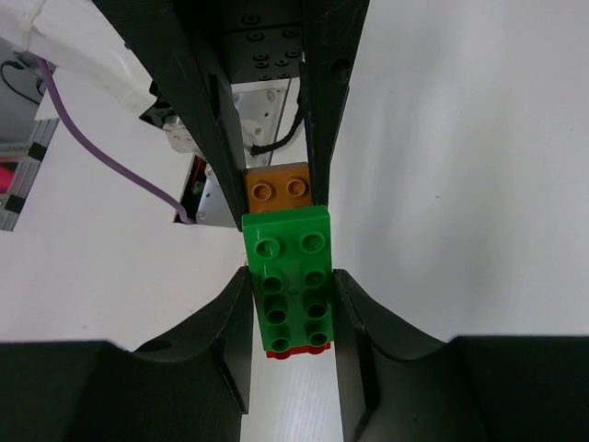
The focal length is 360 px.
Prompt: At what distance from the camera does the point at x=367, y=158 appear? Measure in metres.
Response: The depth is 0.415 m.

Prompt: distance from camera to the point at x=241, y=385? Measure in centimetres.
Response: It's about 10.5 cm away.

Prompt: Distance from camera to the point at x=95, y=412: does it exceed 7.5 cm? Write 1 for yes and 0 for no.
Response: 0

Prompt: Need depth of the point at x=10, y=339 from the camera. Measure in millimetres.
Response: I'd say 566 mm.

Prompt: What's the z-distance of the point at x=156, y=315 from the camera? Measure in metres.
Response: Around 0.461 m.

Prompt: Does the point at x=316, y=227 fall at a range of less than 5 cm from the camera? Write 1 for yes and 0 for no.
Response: 0

